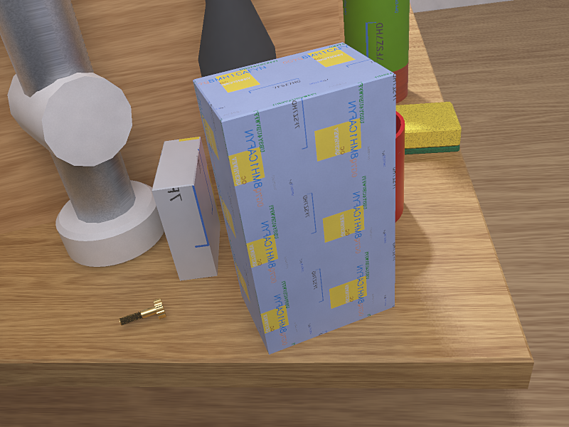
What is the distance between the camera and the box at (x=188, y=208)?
Approx. 37.7 cm
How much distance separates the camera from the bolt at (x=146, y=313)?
Approx. 38.0 cm
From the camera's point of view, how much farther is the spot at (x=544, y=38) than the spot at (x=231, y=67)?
Approx. 196.1 cm
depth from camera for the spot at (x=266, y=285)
Approx. 31.5 cm
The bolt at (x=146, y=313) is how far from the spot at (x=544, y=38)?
Approx. 247.3 cm
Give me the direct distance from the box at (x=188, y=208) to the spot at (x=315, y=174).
Approx. 12.5 cm
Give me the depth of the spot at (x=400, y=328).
Approx. 35.4 cm
